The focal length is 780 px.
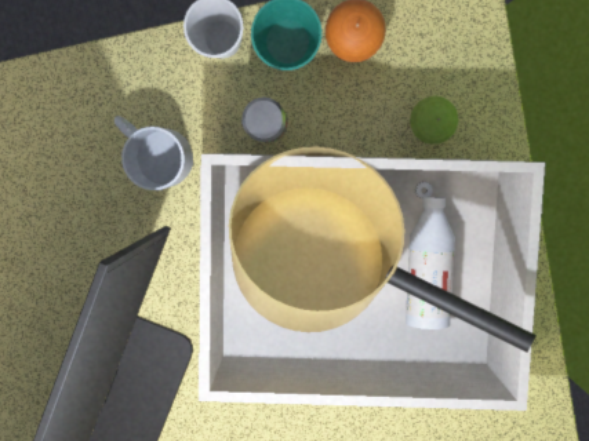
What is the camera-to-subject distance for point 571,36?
54.90 inches

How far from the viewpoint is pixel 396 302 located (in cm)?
110.1

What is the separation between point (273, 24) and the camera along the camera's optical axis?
3.490ft

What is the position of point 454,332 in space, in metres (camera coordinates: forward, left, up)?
(1.104, -0.227, -0.160)

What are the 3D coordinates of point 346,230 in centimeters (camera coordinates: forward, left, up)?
(100.4, -6.7, -1.4)

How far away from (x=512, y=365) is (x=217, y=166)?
0.447 metres

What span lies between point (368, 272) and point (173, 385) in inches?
13.44

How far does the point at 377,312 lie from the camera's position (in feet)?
3.618

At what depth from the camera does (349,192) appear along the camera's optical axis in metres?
0.997

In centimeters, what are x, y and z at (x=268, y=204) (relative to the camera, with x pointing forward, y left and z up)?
(100.9, 3.4, 2.0)

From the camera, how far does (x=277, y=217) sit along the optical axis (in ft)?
3.295

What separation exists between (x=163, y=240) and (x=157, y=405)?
289 mm

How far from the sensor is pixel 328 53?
107.4 centimetres

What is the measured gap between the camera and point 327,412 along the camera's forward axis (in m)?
1.120

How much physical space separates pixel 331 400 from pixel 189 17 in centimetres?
50.1

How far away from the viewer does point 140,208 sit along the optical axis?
3.600 feet
